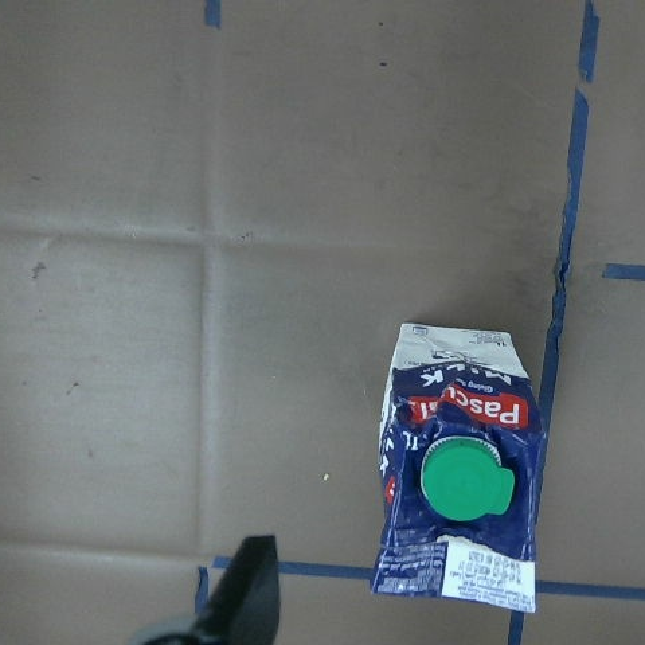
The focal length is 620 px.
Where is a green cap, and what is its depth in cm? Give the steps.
Location: (466, 484)
Endpoints: (421, 479), (513, 479)
Size in the image = 513 - 421 = 92 px
Actual size: about 3.6 cm
Distance = focal length * actual size / size in the image = 620 * 3.6 / 92 = 24.3 cm
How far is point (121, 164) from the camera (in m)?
0.405
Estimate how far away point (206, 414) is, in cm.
43.9
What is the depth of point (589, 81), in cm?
39.2
